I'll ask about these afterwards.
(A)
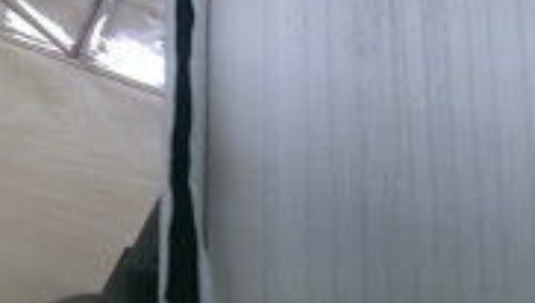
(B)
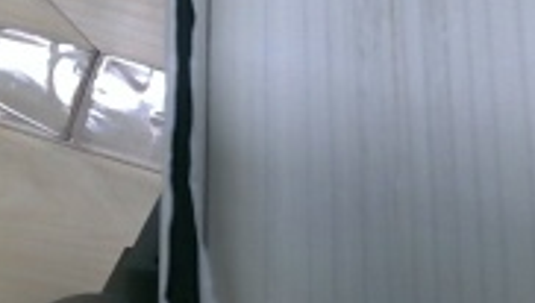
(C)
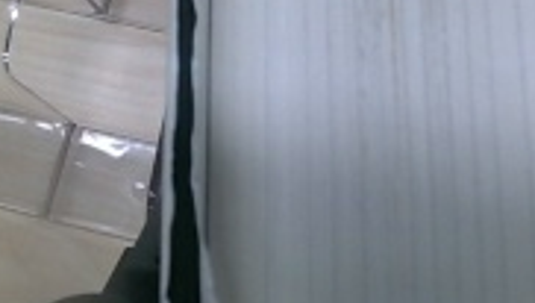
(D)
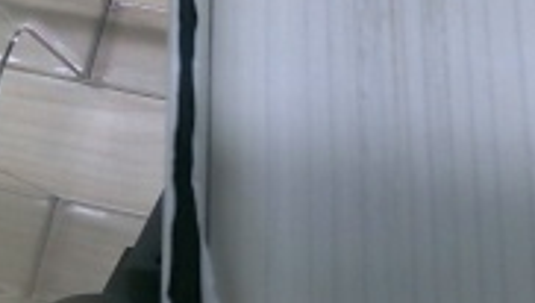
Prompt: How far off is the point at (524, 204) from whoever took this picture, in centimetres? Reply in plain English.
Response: The camera is separated from the point at (524, 204) by 6.5 cm.

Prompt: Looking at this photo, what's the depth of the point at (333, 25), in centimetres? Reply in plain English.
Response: Judging by eye, the point at (333, 25) is 7.0 cm from the camera.

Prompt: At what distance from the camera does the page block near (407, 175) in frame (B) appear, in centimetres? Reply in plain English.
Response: The page block near (407, 175) in frame (B) sits 6.7 cm from the camera.

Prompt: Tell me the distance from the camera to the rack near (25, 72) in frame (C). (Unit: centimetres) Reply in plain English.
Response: The z-distance from the camera to the rack near (25, 72) in frame (C) is 31.6 cm.

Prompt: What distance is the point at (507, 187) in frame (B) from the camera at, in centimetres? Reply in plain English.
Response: The point at (507, 187) in frame (B) is at a depth of 6.5 cm.

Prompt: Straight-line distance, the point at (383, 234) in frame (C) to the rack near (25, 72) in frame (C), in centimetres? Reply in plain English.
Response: In the real scene, the point at (383, 234) in frame (C) and the rack near (25, 72) in frame (C) are separated by 28.6 cm, point to point.

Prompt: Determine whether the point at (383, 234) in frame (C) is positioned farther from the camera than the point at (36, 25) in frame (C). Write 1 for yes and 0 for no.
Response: 0

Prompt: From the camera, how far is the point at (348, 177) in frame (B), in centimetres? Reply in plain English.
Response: From where the picture was taken, the point at (348, 177) in frame (B) is about 6.7 cm away.

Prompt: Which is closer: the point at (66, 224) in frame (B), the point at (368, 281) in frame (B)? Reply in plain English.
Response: When the point at (66, 224) in frame (B) and the point at (368, 281) in frame (B) are compared by distance to the camera, the closer is the point at (368, 281) in frame (B).

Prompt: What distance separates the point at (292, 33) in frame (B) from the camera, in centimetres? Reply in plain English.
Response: The distance from the camera to the point at (292, 33) in frame (B) is 7.0 cm.

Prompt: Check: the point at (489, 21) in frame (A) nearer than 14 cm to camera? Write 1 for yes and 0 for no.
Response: 1

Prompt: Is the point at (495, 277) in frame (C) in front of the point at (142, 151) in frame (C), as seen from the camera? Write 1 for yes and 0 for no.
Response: 1

